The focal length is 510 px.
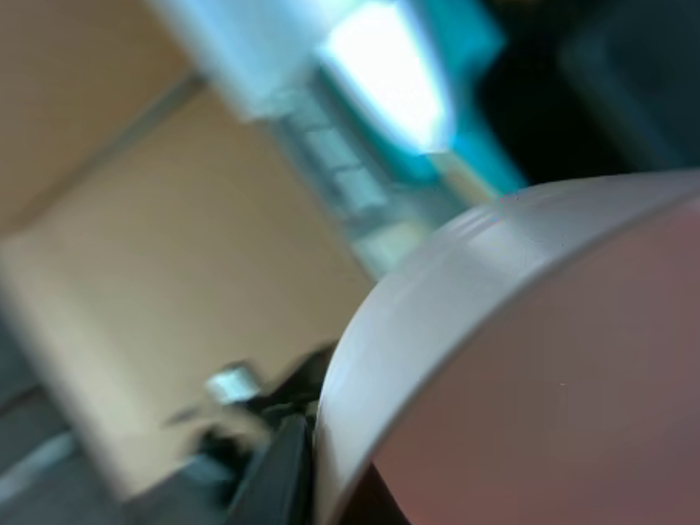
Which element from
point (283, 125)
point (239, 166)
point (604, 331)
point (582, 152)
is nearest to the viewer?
point (604, 331)

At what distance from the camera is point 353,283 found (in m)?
1.108

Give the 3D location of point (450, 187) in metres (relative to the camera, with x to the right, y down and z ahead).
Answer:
(0.080, -0.060, 0.409)

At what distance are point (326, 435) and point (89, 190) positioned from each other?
1183 mm

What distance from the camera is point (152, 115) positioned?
0.952m

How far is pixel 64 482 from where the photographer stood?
249.9 cm

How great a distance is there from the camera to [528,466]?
0.122 metres

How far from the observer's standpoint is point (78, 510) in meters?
2.525

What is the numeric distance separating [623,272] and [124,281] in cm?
115.6

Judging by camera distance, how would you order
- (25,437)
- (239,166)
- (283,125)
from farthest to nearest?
(25,437)
(239,166)
(283,125)

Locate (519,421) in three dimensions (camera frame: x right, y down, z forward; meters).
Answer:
(0.040, 0.038, 0.122)

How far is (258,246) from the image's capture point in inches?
43.52

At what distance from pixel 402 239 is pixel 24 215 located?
93.9 cm

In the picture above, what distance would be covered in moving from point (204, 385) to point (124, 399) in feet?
0.657

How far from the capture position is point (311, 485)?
76 mm

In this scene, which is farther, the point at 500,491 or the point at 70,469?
the point at 70,469

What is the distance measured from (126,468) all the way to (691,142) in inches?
51.02

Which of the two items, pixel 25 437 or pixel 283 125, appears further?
pixel 25 437

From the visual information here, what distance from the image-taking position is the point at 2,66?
0.574 metres

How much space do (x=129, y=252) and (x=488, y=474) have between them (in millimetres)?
1123

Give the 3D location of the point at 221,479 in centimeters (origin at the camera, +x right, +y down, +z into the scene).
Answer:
(-15.1, 25.3, 57.9)

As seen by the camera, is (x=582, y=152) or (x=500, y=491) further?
(x=582, y=152)

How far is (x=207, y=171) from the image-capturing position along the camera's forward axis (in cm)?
108.4
